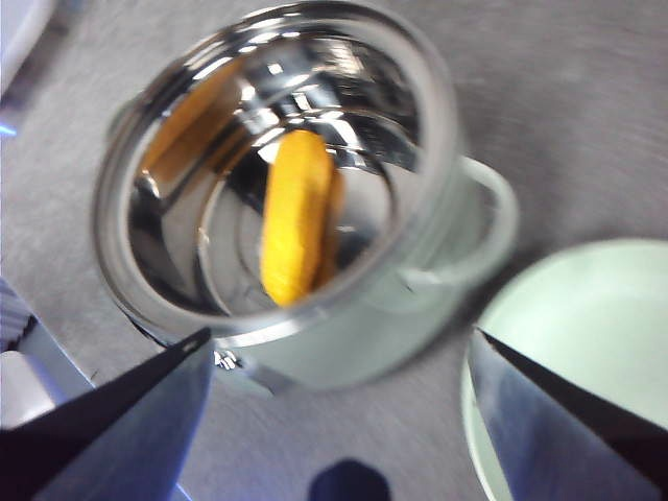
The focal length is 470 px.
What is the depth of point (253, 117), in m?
0.370
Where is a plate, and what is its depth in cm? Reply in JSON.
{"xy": [583, 346], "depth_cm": 29.7}
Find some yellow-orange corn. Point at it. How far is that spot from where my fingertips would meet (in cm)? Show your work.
Where the fingertips would meet: pixel (341, 339), depth: about 13.4 cm
Yellow-orange corn: pixel (292, 220), depth: about 31.7 cm
Ahead = object depth - fingertip depth = 31.7 - 13.4 = 18.3 cm
Right of the fingertips: about -3.3 cm
Down from the fingertips: about -4.5 cm
Distance = sqrt(ahead^2 + right^2 + down^2) = sqrt(18.3^2 + (-3.3)^2 + (-4.5)^2) = 19.1 cm
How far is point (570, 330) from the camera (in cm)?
30.3
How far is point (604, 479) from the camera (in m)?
0.074
